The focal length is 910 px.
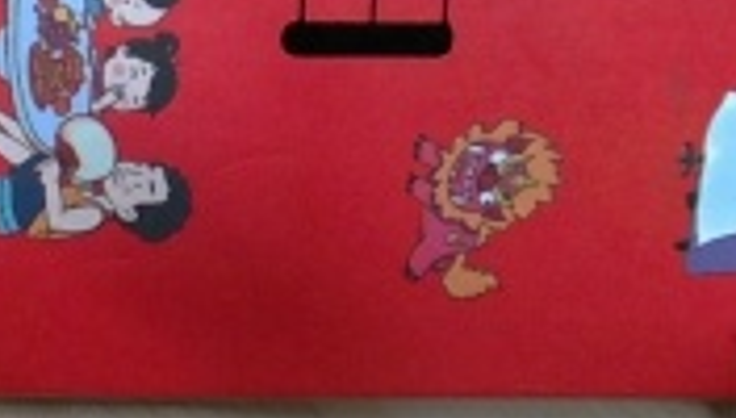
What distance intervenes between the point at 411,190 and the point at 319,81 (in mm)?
13

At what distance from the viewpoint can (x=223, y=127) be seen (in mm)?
79

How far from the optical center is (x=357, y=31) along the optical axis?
79 mm

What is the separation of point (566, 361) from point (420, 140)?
0.085 ft

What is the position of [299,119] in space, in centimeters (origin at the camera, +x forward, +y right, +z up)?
(8.0, -0.6, 0.8)

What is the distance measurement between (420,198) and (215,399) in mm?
31

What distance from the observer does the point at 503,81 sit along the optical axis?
0.083m

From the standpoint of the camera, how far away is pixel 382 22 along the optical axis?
8.0 cm

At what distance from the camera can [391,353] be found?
0.087m

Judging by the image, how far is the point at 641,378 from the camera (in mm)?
92

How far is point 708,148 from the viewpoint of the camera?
0.286 ft

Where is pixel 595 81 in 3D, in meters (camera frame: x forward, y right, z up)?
(0.084, 0.019, 0.011)

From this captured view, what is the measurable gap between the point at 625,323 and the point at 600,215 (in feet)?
0.036

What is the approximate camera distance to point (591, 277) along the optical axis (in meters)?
0.088

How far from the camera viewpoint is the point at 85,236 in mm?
80

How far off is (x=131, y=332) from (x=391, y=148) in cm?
2.9

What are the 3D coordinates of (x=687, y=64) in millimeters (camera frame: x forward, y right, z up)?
(85, 27, 12)
